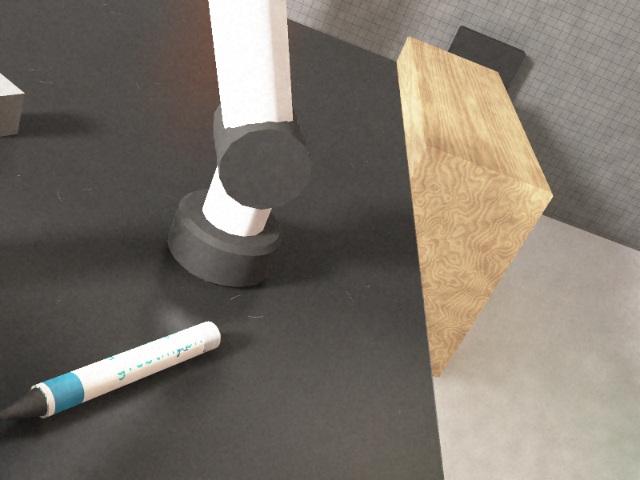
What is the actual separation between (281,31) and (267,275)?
0.574 ft

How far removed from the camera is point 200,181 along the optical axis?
24.28 inches

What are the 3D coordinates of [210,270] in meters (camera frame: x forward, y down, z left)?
(0.503, 0.020, 0.072)

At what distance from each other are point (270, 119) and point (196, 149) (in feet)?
0.686

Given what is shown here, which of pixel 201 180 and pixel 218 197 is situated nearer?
pixel 218 197

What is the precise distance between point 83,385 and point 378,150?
0.483 metres

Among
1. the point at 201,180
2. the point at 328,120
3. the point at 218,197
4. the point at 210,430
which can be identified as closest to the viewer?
the point at 210,430

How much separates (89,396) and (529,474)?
1.437m

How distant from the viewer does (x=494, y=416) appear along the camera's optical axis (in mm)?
1757

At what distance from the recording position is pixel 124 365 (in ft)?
1.322

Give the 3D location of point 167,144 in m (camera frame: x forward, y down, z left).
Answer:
(0.646, -0.081, 0.129)

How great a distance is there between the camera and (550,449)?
1.736 meters

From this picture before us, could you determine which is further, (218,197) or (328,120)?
(328,120)

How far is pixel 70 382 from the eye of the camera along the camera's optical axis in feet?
1.246

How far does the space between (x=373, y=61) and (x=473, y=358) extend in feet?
3.512

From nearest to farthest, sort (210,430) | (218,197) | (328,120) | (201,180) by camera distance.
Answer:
(210,430), (218,197), (201,180), (328,120)

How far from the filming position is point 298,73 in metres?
0.900

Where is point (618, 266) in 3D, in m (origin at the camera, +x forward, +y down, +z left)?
(2.708, 0.095, -1.055)

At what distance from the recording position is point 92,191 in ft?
1.802

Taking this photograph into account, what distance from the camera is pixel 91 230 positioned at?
1.683 feet

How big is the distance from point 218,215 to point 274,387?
0.395 feet

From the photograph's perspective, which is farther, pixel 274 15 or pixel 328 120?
pixel 328 120

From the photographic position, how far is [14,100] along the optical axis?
21.77 inches
